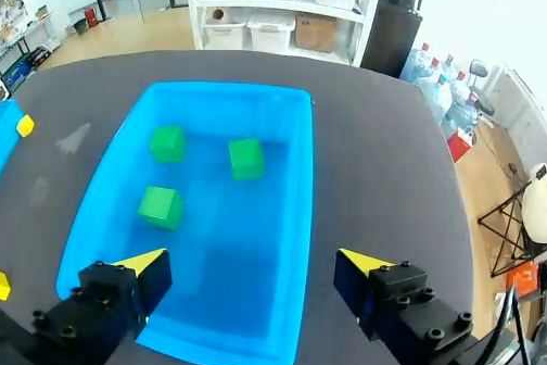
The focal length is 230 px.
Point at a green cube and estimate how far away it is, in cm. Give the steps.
Location: (247, 161)
Edges: (244, 139), (250, 178)
Size in pixels = sqrt((250 - 244)^2 + (178 - 139)^2) = 39 px
Real size: about 3.9 cm
Distance = focal length * real size / size in pixels = 230 * 3.9 / 39 = 23.0 cm
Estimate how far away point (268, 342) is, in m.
0.149
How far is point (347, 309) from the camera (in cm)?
16.8
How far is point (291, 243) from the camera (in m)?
0.160
